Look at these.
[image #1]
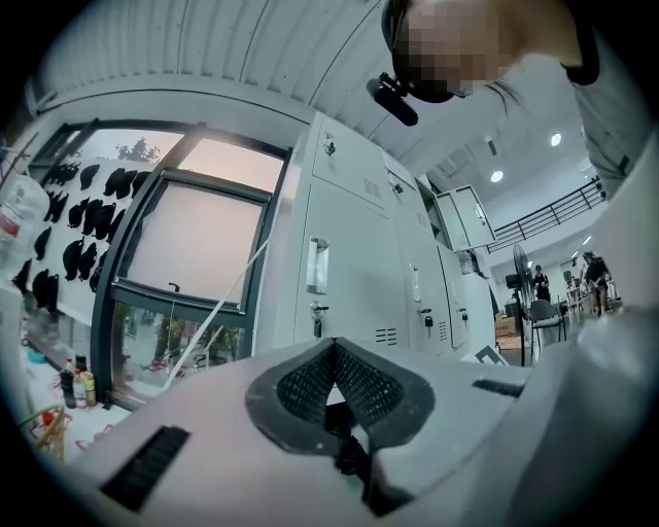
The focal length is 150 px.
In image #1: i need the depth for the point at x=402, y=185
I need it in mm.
617 mm
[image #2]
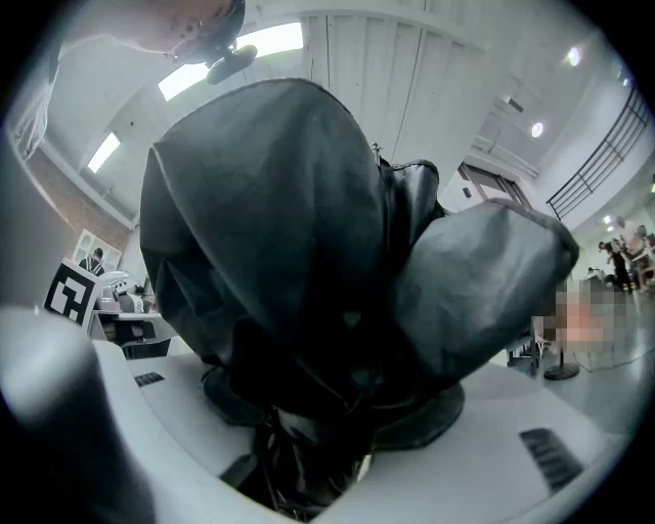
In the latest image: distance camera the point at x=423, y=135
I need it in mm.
1263 mm
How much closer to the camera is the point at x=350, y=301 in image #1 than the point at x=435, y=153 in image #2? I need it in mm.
1104 mm
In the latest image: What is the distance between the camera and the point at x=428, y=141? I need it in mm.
1311 mm
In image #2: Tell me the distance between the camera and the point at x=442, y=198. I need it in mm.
1967 mm
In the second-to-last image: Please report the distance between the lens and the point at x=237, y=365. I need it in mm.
67 mm
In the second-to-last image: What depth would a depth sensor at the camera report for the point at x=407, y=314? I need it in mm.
367 mm
